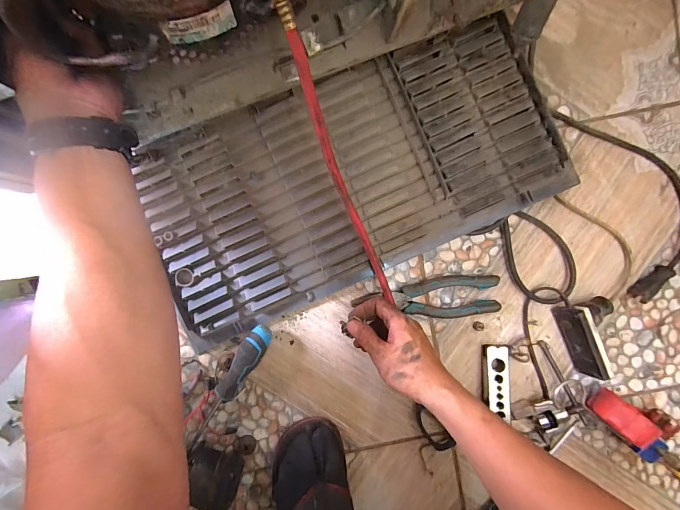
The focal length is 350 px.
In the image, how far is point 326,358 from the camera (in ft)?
1.609

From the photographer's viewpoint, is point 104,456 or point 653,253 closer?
point 104,456

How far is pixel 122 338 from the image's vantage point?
23.6cm

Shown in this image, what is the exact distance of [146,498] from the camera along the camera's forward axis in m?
0.190

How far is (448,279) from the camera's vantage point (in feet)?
1.609

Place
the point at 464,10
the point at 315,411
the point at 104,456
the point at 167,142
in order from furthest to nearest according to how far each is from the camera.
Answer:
the point at 315,411 > the point at 167,142 > the point at 464,10 > the point at 104,456

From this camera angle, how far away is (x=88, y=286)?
236 millimetres

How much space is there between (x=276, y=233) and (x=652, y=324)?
55.3 cm

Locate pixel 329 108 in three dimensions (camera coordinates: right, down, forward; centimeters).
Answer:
(-1.6, -18.9, 45.3)

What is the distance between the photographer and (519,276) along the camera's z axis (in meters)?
0.500

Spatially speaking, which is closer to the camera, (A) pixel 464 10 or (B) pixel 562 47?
(A) pixel 464 10

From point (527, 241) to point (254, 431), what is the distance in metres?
0.468

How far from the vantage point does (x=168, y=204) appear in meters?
0.442

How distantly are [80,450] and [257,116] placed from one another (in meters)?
0.390

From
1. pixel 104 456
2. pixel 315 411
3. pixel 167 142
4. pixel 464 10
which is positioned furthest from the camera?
pixel 315 411

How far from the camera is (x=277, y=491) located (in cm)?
45.7

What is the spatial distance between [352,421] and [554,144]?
0.461m

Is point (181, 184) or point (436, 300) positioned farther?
point (436, 300)

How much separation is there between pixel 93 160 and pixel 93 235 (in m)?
0.067

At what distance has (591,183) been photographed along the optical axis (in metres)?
0.509

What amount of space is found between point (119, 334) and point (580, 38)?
64.9 cm

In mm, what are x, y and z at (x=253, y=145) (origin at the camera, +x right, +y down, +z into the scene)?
(-114, -142, 453)

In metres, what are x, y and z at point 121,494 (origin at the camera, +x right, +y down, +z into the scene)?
(-0.122, 0.133, 0.184)
